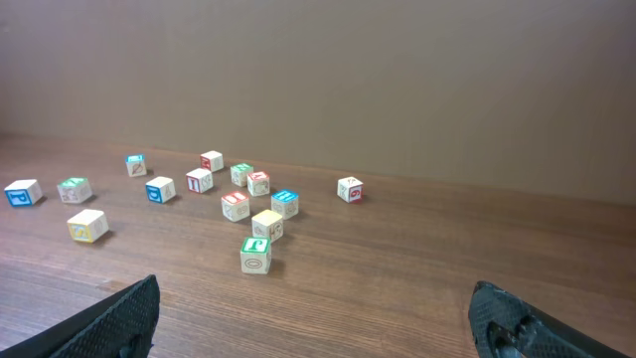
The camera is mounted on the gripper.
<question>side-to-side offset of the red-faced cube at (350, 185) from fingertips
In meters, please.</question>
<answer>0.054 m to the right</answer>
<question>Where does the green-topped cube at (256, 245) sit laterally compared with the fingertips (meters)?</question>
<answer>0.067 m to the left</answer>
<question>To center the gripper on the small wooden cube at (86, 224), go left or right?</question>
<answer>left</answer>
<question>With 0.3 m more along my pointing direction, would I still be short of the red-faced cube at (350, 185)? True or false?</question>
<answer>true</answer>
